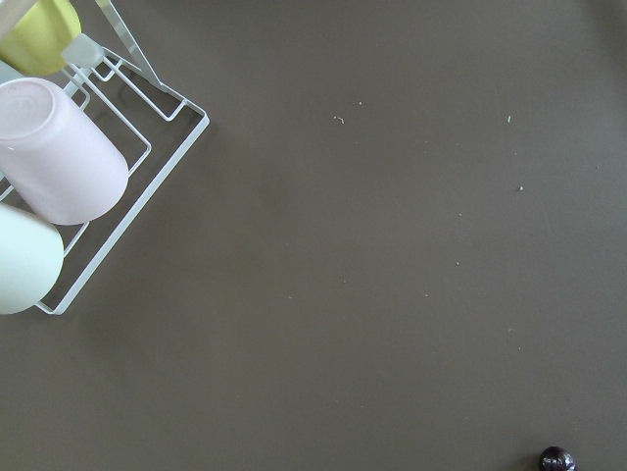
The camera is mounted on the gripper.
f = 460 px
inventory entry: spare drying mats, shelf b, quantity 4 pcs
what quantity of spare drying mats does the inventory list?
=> the inventory lists 4 pcs.
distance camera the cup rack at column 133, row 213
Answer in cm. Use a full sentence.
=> The camera sees the cup rack at column 133, row 213 at a depth of 41.4cm.
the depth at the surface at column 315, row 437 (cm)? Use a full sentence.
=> From the viewpoint of this photo, the surface at column 315, row 437 is 38.2cm away.
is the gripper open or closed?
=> can't tell, no gripper is clearly visible
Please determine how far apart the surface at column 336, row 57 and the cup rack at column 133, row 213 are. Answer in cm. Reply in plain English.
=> Straight-line distance, the surface at column 336, row 57 to the cup rack at column 133, row 213: 24.9cm.
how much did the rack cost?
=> i can't tell what it cost from a photo.
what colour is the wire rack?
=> the wire rack is white.
